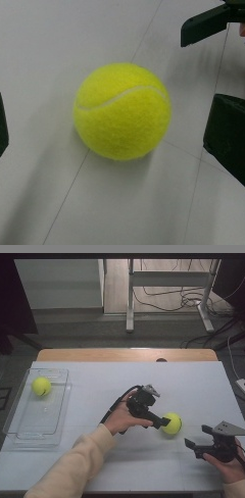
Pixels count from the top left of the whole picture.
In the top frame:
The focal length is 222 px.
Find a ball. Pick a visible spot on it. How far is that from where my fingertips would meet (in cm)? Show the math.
Where the fingertips would meet: at (101, 113), depth: about 10.8 cm
Ball: at (122, 110), depth: about 12.5 cm
Ahead = object depth - fingertip depth = 12.5 - 10.8 = 1.7 cm
Right of the fingertips: about 1.3 cm
Down from the fingertips: about -0.2 cm
Straight-line distance = sqrt(ahead^2 + right^2 + down^2) = sqrt(1.7^2 + 1.3^2 + (-0.2)^2) = 2.1 cm
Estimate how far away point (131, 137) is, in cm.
12.8
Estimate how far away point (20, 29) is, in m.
0.21
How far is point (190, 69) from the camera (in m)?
0.24
